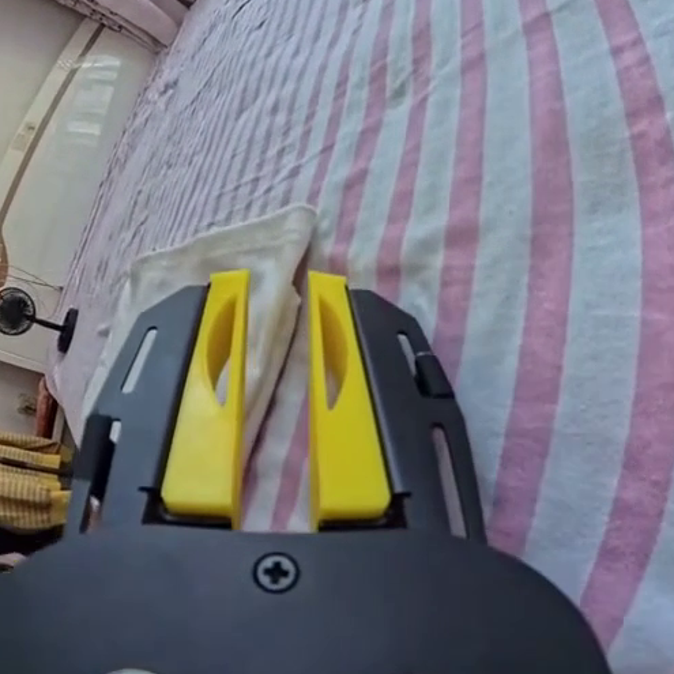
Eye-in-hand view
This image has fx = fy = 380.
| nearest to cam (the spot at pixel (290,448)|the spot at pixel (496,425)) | The spot at pixel (496,425) |
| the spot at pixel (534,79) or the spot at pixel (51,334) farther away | The spot at pixel (51,334) |
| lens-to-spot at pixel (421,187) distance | 20.1 centimetres |
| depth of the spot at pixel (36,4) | 141.4 centimetres |
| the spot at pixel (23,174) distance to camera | 164.1 centimetres |
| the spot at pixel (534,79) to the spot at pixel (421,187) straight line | 8.5 centimetres |
